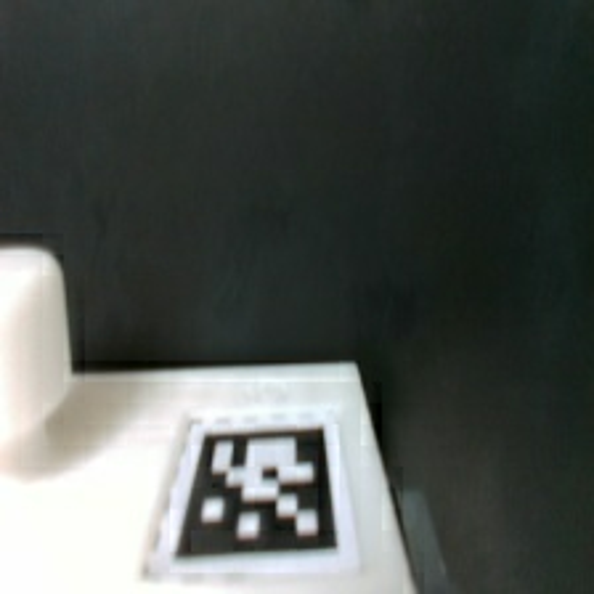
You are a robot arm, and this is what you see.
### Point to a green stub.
can't see any green stub

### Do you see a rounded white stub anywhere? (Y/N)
Y

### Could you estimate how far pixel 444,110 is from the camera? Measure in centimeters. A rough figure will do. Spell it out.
eight centimetres

